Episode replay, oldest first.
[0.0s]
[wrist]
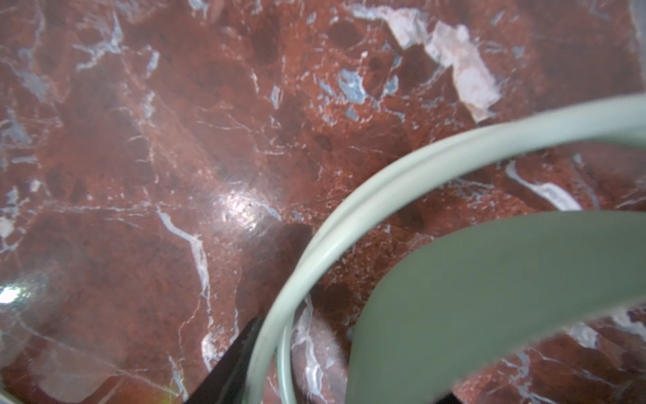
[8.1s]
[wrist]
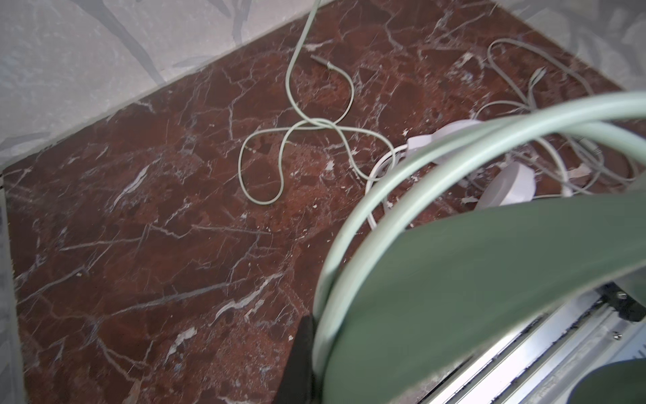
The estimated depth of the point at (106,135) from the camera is 18.5 in.
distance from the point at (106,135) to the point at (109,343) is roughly 14.8 in
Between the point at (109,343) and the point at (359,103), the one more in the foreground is the point at (109,343).
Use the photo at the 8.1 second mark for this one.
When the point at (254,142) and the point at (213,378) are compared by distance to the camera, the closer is the point at (213,378).
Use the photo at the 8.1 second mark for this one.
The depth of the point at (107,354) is 13.0 in.
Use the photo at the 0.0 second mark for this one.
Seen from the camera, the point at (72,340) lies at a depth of 4.0 in.
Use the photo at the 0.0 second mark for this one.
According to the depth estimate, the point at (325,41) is 2.9 in from the camera.
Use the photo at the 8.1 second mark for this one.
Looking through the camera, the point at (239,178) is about 16.4 in away.
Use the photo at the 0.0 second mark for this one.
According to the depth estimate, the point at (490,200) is 3.3 in from the camera.
